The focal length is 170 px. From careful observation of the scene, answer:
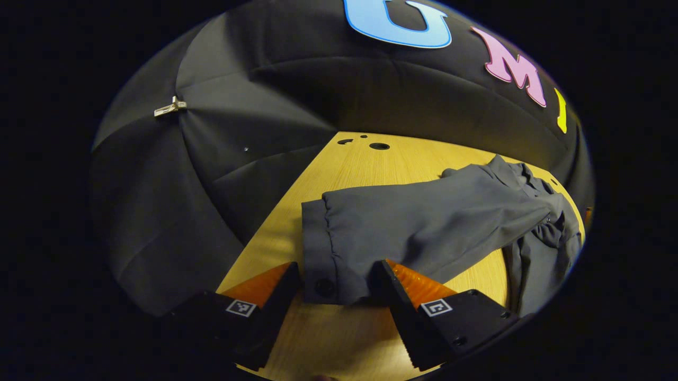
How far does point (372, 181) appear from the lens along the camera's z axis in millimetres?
278

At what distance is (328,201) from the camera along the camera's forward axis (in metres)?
0.186

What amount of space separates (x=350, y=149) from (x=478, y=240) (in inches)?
13.73

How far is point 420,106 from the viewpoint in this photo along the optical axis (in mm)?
388

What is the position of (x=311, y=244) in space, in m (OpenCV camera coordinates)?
(-0.025, 0.053, 0.148)

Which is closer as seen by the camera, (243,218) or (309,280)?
(309,280)

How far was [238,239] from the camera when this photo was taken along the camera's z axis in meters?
0.501

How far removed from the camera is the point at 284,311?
8.8 centimetres

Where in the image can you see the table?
[344,338]

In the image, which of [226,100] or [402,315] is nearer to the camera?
[402,315]

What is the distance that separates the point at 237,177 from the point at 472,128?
78.3cm

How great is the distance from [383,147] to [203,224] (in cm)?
57.4

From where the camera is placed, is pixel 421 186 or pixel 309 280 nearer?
pixel 309 280

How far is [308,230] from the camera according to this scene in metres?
0.160

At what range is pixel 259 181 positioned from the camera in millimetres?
512

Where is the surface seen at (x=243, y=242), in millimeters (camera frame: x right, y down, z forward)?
(-344, 201, 528)

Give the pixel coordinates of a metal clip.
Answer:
[169, 108]

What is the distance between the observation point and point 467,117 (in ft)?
1.187

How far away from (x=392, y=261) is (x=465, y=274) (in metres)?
0.090
